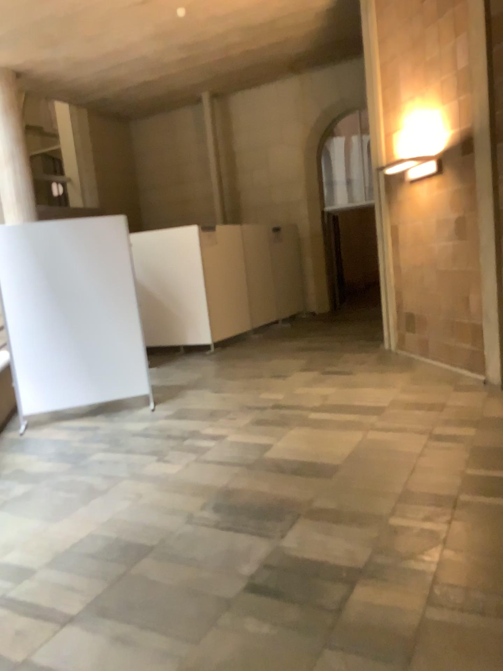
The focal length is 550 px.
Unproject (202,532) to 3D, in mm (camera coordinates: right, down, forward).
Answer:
(-272, 1061, 2926)

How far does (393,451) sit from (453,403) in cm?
109

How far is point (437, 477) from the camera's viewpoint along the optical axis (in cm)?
330

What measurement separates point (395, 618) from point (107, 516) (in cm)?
179

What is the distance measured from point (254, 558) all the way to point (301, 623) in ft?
1.70

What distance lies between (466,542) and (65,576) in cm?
191

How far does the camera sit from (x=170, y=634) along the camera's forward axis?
215 centimetres

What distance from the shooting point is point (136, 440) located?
454 cm

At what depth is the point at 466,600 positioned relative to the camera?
2186mm

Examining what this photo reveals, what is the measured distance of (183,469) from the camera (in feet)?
12.5

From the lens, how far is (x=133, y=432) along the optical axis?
4.76 metres

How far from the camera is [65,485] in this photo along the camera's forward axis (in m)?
3.77

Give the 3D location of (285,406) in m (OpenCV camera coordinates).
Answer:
(0.30, 0.66, 4.95)

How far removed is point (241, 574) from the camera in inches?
98.7

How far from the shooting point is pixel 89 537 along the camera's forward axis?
118 inches

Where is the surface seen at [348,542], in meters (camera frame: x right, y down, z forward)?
(0.47, 1.03, 2.69)
